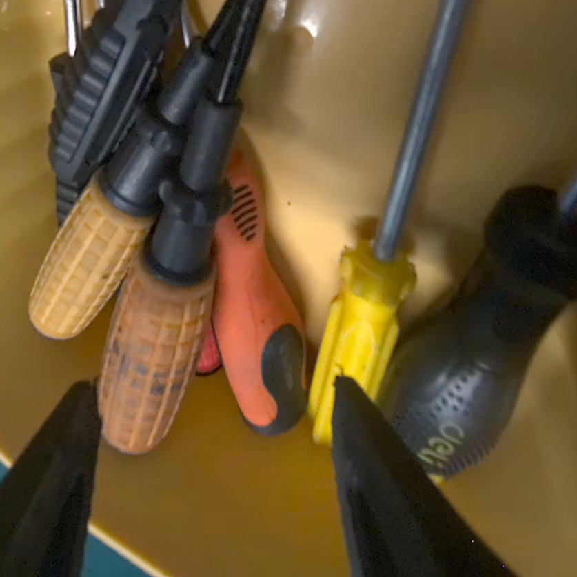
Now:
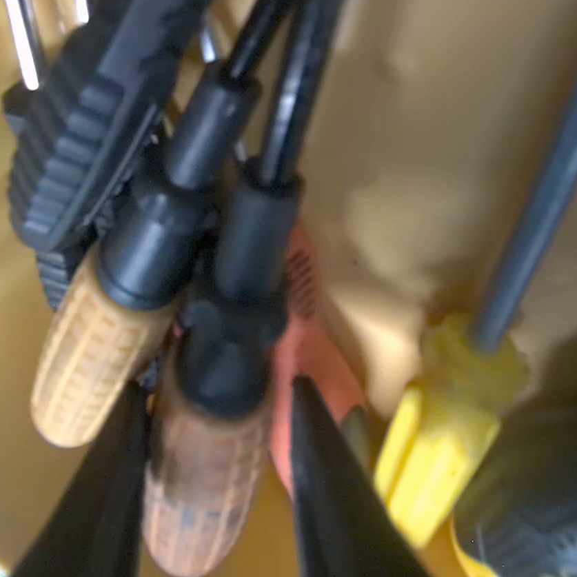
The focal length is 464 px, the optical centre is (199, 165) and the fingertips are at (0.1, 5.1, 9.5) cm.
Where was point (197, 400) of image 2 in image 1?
[157, 270]
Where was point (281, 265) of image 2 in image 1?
[226, 168]
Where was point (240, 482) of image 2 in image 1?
[185, 347]
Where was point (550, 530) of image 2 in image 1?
[430, 399]
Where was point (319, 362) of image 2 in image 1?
[260, 279]
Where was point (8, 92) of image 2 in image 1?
[53, 58]
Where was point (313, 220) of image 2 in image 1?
[262, 164]
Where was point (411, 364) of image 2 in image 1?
[332, 289]
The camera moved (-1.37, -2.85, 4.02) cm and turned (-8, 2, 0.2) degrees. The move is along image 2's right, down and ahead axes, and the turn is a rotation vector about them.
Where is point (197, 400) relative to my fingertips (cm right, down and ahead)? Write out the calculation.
In image 1: (157, 270)
Lens distortion: small
Without the rotation = (157, 270) rotated by (8, -2, -0.2) degrees = (142, 204)
Parallax in y = 204 - 400 = -196 px
Pixels from centre = 204 - 165 = 39 px
Depth = (focal length * move down - pixels from centre * move ahead) / parallax = (464 * (-2.85) - 39 * 4.02) / (-196) = (-1322.4 - 156.78) / (-196) = -1479.18 / (-196) = 7.5 cm
Right of the camera ~ 0.0 cm
Down from the camera ~ 3.6 cm
From the fingertips = (right, down, depth) - fingertips = (0.0, 3.6, 7.5) - (0.1, 5.1, 9.5) = (-0.1, -1.5, -2.0) cm
Would the fingertips close on that exact spot? no
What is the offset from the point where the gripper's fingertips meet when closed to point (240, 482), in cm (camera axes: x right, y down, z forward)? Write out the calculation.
In image 1: (185, 347)
Lens distortion: small
Without the rotation = (185, 347) rotated by (8, -2, -0.2) degrees = (170, 276)
Parallax in y = 276 - 482 = -206 px
Pixels from centre = 276 - 165 = 111 px
Depth = (focal length * move down - pixels from centre * move ahead) / parallax = (464 * (-2.85) - 111 * 4.02) / (-206) = (-1322.4 - 446.22) / (-206) = -1768.62 / (-206) = 8.6 cm
Right of the camera ~ 0.8 cm
Down from the camera ~ 5.5 cm
From the fingertips = (right, down, depth) - fingertips = (0.8, 5.5, 8.6) - (0.1, 5.1, 9.5) = (0.7, 0.4, -0.9) cm
Would the fingertips close on that exact spot? yes
